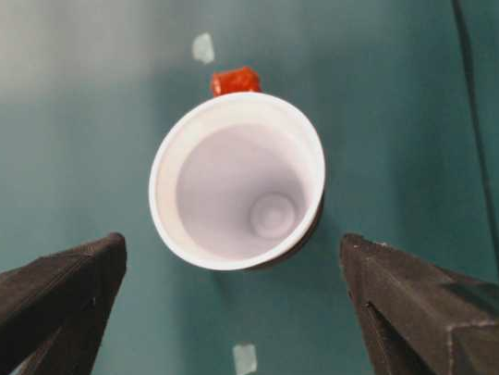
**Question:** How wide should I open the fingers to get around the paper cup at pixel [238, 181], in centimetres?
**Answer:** About 7.5 centimetres

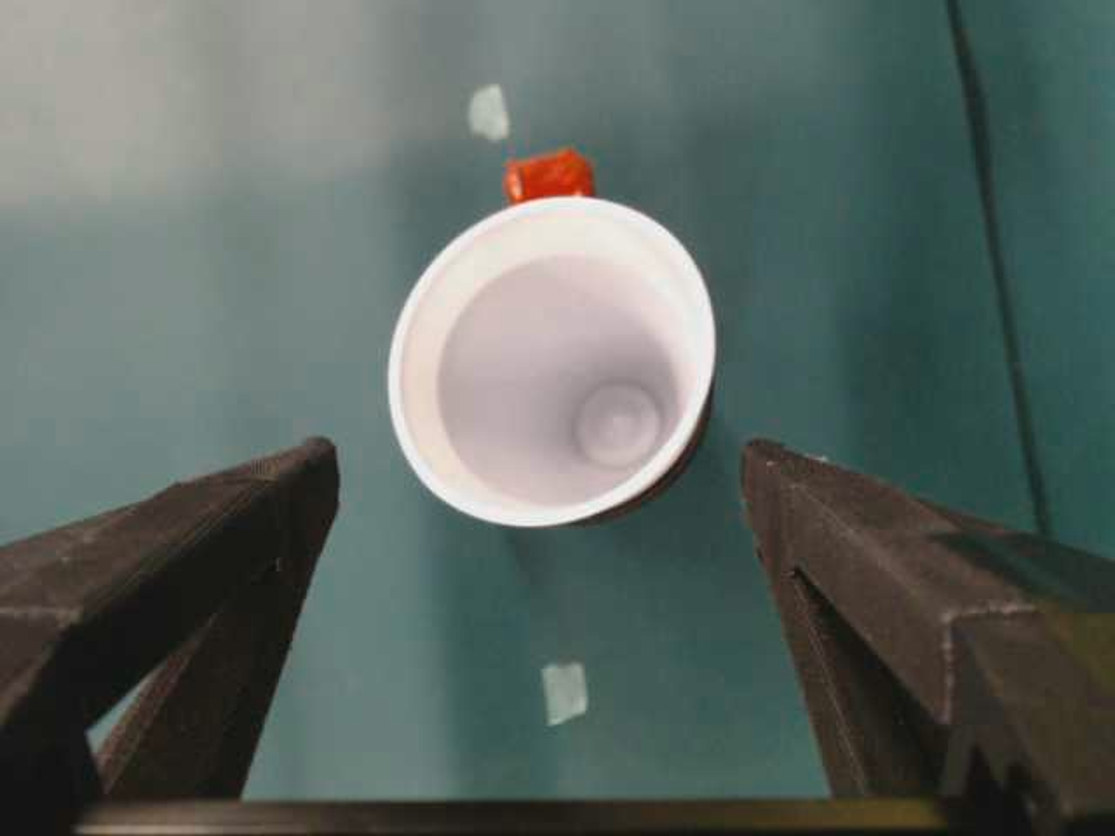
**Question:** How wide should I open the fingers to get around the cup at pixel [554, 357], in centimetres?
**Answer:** About 7.5 centimetres

